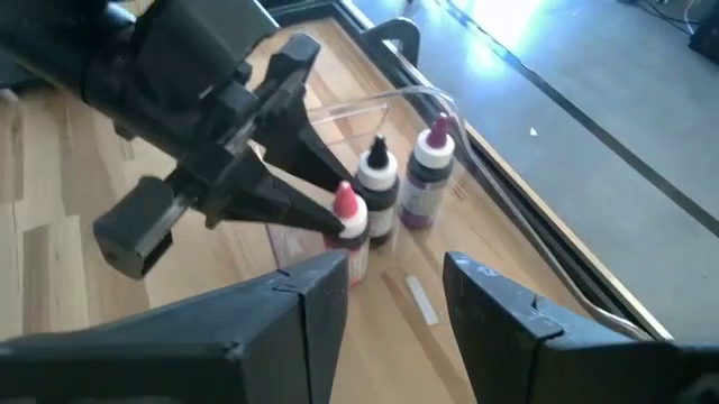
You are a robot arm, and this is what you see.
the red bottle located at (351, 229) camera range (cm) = 22.4
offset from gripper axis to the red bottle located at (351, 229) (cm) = left: 2.1 and down: 3.8
